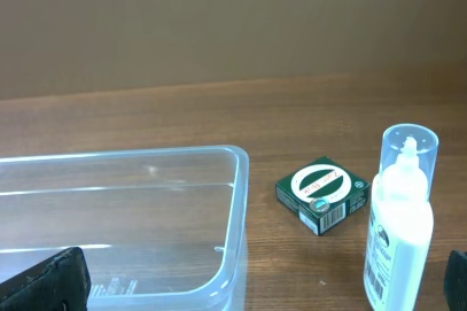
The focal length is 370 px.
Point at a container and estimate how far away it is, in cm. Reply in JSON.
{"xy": [144, 205], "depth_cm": 38.2}
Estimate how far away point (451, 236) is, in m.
0.32
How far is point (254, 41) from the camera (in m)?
0.58
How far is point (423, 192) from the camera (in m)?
0.21
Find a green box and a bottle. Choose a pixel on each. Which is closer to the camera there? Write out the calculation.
Green box: at (321, 191), depth ≈ 34.1 cm
Bottle: at (401, 212), depth ≈ 21.3 cm
Comparison: 21.3 < 34.1
Closer to the camera: bottle
